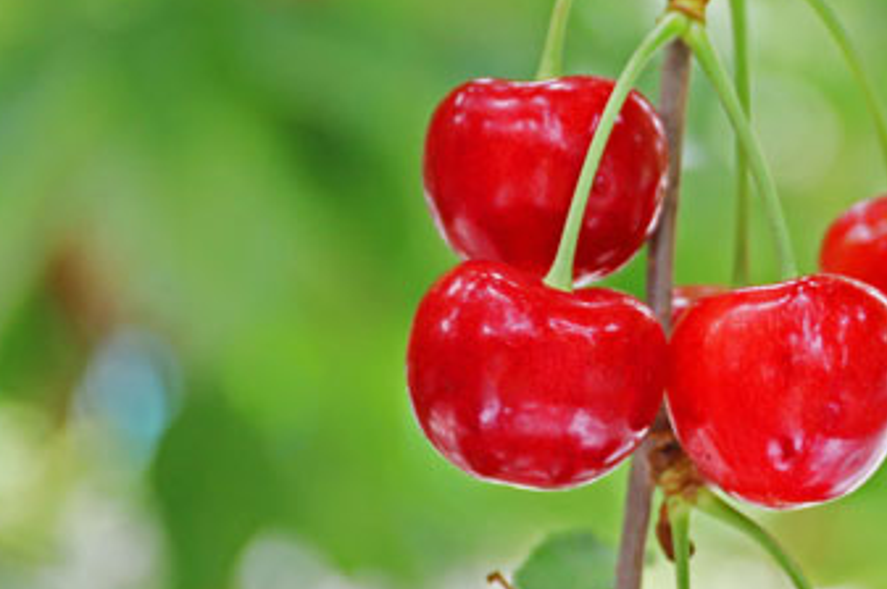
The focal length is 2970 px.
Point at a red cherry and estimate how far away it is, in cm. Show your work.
Pixel: (532, 377)
Edge pixels: (406, 348), (659, 400)
Apparent size = √((659 − 406)² + (400 − 348)²) = 258 px
Physical size ≈ 2.4 cm
Distance from the camera = focal length × physical size ÷ apparent size = 2970 × 2.4 ÷ 258 = 27.6 cm
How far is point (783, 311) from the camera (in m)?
0.27
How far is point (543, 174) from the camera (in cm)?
28.8
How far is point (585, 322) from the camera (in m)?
0.27
